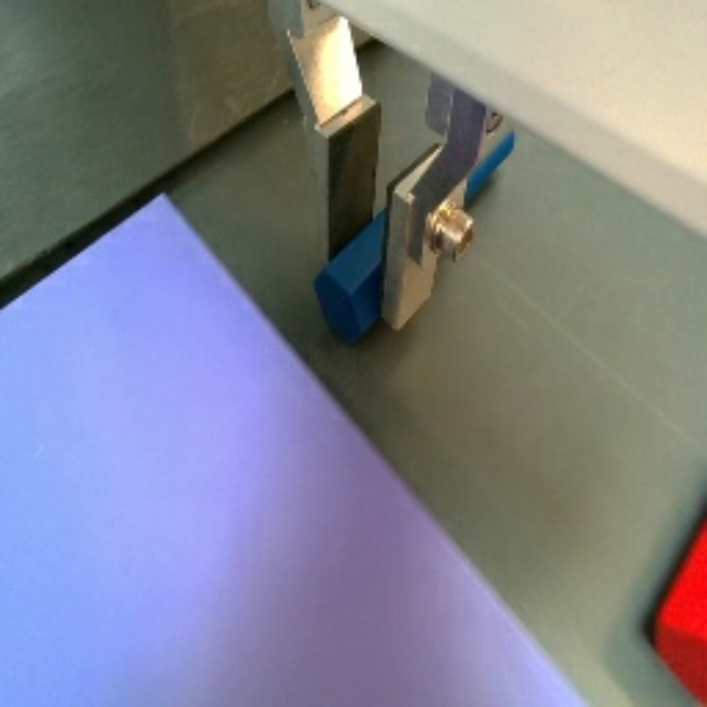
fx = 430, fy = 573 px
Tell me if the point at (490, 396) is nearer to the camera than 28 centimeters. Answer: yep
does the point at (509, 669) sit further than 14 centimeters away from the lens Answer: nope
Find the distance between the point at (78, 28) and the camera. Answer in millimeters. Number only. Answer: 158
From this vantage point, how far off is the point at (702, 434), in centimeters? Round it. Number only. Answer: 14
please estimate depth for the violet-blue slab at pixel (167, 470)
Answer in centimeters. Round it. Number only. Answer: 7
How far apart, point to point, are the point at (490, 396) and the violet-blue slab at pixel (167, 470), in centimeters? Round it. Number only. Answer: 10
